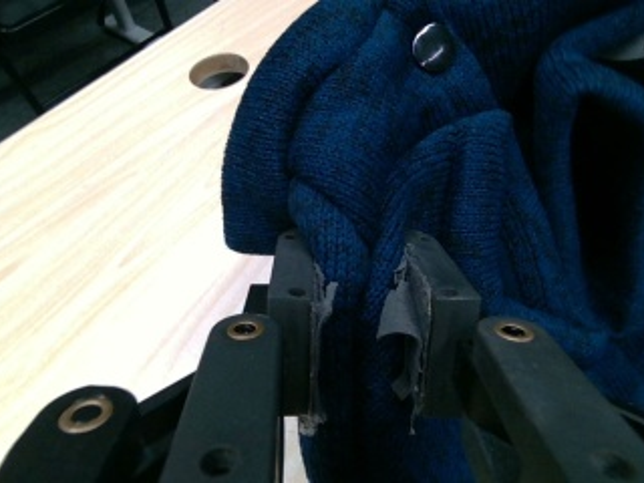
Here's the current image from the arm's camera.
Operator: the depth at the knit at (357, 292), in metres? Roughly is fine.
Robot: ~0.09 metres
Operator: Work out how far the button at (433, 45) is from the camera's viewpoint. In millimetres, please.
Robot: ~121 millimetres
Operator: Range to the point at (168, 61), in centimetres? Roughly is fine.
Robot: ~38 centimetres
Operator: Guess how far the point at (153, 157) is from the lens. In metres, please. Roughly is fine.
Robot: ~0.31 metres
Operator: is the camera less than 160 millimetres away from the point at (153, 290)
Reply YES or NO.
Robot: NO
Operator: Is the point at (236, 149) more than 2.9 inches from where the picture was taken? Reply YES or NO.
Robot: YES
